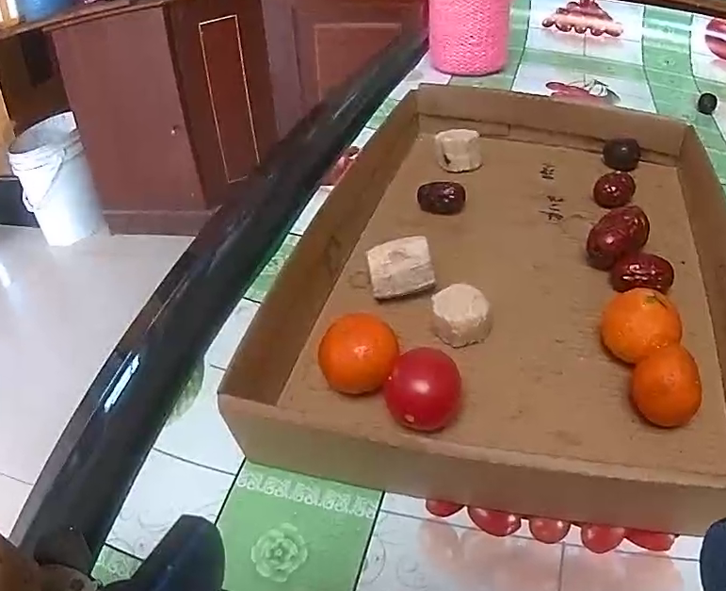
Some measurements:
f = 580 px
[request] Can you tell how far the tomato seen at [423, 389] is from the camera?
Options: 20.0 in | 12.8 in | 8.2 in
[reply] 8.2 in
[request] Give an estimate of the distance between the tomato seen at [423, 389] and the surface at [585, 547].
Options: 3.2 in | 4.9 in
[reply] 3.2 in
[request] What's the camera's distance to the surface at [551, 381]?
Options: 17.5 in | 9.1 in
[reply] 9.1 in
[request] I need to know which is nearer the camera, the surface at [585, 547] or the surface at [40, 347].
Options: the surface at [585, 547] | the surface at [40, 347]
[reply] the surface at [585, 547]
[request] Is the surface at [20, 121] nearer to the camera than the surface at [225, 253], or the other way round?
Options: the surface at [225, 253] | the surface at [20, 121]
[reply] the surface at [225, 253]
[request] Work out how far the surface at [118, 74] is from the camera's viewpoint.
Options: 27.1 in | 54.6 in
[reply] 54.6 in
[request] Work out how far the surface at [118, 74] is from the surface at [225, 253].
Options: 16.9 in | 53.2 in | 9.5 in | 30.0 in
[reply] 53.2 in
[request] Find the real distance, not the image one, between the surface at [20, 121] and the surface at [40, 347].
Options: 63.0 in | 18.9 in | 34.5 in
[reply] 34.5 in
